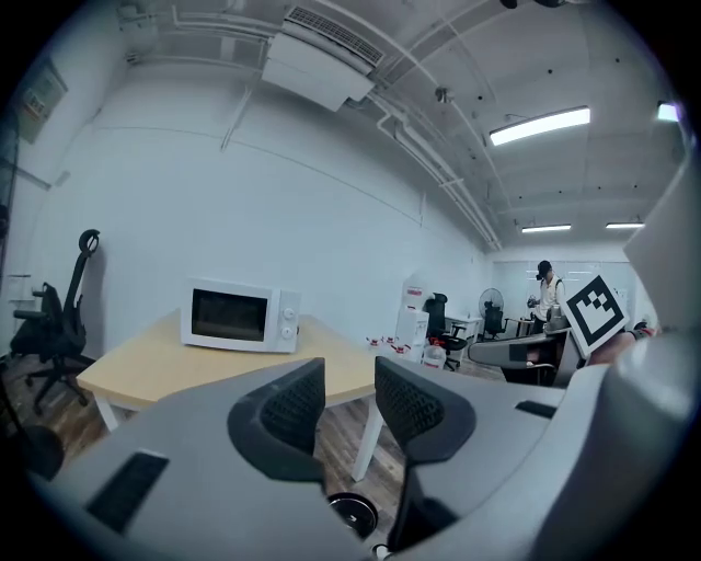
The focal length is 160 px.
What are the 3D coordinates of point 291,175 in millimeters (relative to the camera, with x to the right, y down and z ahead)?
(-553, -972, 1407)

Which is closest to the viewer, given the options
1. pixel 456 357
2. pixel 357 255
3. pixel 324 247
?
pixel 324 247

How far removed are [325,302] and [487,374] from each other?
9.151ft

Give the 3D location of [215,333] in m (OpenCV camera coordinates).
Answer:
(-0.493, 0.208, 0.496)

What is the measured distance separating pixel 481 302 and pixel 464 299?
1060 mm

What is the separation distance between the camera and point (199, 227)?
1015mm

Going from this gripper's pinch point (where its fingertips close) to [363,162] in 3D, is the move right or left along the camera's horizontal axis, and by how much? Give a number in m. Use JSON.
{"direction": "right", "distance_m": 0.164}

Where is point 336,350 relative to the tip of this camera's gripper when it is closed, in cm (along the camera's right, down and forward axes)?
(-7.0, 30.3, 66.1)

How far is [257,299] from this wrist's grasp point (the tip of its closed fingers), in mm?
574

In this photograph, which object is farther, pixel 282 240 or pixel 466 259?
pixel 466 259

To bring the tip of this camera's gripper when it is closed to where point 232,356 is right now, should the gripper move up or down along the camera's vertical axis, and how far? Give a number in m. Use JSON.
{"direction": "down", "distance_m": 0.237}

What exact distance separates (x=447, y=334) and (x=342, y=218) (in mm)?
2502

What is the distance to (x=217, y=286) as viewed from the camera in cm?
50.2

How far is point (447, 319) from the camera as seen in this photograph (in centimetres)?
268.5

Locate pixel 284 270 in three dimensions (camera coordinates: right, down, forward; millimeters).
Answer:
(-578, -62, 1415)

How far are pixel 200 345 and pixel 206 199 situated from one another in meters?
1.197

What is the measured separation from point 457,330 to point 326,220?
2.642m

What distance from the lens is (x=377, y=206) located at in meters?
2.004

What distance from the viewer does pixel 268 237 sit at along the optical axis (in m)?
1.330

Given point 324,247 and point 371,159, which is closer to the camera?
point 324,247

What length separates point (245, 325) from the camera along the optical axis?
54.8 centimetres

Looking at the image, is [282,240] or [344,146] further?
[344,146]

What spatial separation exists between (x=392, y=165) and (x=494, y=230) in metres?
4.121

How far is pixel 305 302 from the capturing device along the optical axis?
1522mm

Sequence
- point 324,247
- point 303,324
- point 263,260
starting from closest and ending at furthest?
point 303,324
point 263,260
point 324,247

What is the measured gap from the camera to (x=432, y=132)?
1.715 m

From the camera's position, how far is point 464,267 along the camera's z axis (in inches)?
141.93
